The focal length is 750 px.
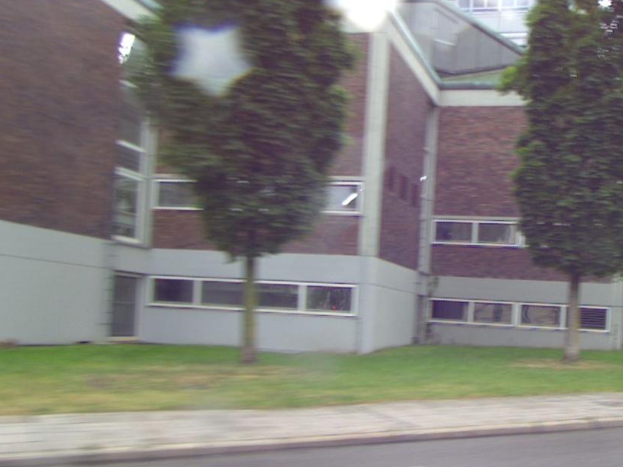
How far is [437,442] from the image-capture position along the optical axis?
9.24m

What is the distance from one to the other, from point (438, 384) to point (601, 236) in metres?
8.52

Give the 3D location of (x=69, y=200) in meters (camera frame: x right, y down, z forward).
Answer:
(-6.20, -0.76, 20.87)

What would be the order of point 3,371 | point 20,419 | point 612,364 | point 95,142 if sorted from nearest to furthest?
1. point 20,419
2. point 3,371
3. point 612,364
4. point 95,142

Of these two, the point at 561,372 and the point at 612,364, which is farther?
the point at 612,364

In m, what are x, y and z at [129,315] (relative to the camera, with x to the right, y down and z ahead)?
(-5.40, 2.42, 23.53)

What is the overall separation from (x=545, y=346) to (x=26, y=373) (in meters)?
15.2

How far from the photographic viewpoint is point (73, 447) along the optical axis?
7992mm

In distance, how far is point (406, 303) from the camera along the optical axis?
25.4m

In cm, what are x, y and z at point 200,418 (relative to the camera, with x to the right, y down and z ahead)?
(-137, 222, 946)

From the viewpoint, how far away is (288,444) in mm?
8738

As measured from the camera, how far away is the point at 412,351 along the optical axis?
1951 centimetres

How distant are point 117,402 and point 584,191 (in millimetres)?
12839

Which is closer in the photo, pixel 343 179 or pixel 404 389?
pixel 404 389

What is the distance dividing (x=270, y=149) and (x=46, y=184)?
7.36 metres

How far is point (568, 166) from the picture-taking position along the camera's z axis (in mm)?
18667

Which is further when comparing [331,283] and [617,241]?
[331,283]

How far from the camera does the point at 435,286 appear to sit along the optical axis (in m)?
27.6

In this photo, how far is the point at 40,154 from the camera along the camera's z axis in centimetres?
1989

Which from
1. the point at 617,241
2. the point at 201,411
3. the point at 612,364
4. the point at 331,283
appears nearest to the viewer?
the point at 201,411

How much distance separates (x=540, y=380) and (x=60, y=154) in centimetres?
1341

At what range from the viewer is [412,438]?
8.94m

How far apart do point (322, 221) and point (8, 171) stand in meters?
7.89
